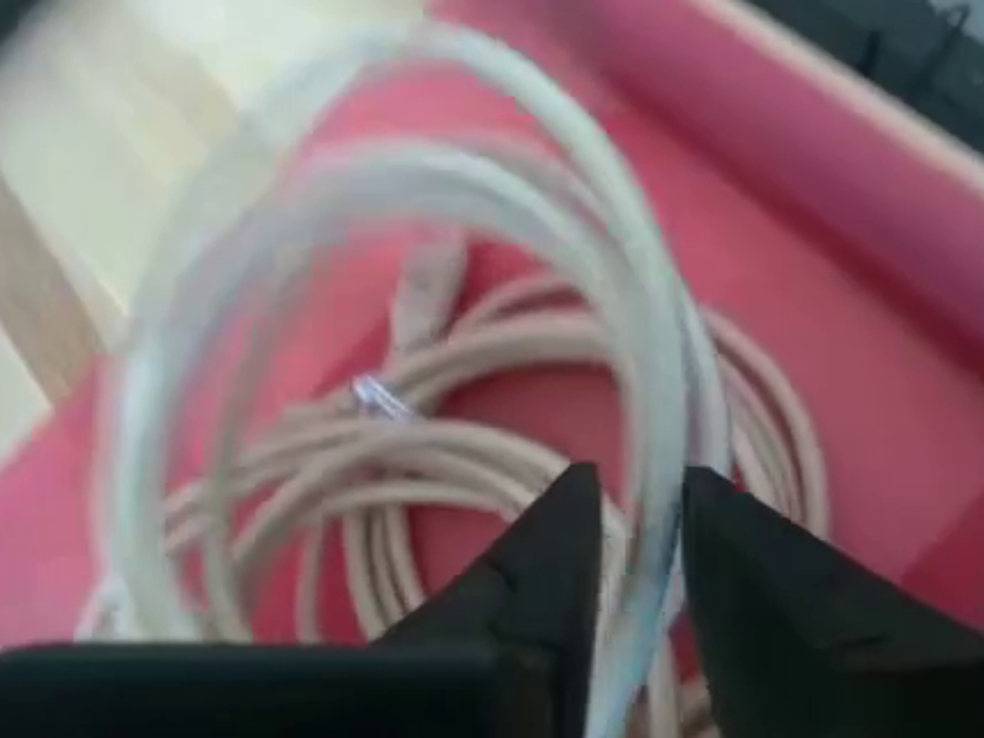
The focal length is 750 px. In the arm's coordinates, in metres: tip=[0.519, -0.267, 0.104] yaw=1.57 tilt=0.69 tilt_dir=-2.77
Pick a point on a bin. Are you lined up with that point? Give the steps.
Bin: at (539, 405)
Where the gripper would land if lowered straight down: (718, 532)
Gap right in the picture ~ -0.052 m
Gap up in the picture ~ 0.038 m
Picture right, in the arm's axes = (cos(yaw), sin(yaw)) = (cos(1.57), sin(1.57)) = (0.001, 1.000)
Picture up, in the arm's axes = (-sin(yaw), cos(yaw)) = (-1.000, 0.001)
Move = gap right * picture right + gap up * picture up = -0.052 * (0.001, 1.000) + 0.038 * (-1.000, 0.001) = (-0.038, -0.052) m
New position = tip + move = (0.519, -0.267) + (-0.038, -0.052) = (0.481, -0.319) m
Distance to move = sqrt((-0.038)**2 + (-0.052)**2) = 0.064 m
Lined up (within 0.02 m)? 0.064 >= 0.02, so no
